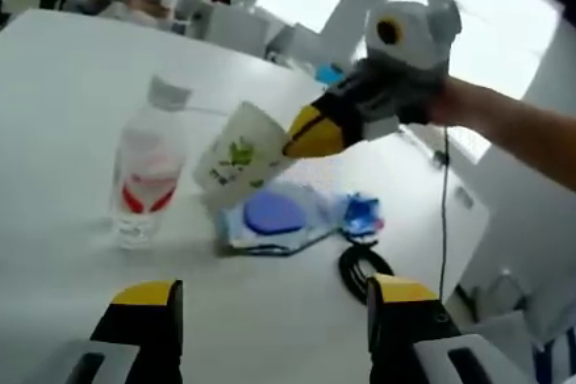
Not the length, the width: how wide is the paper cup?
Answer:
0.057 m.
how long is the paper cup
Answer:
0.085 m.
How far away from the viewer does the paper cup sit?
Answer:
0.223 m.
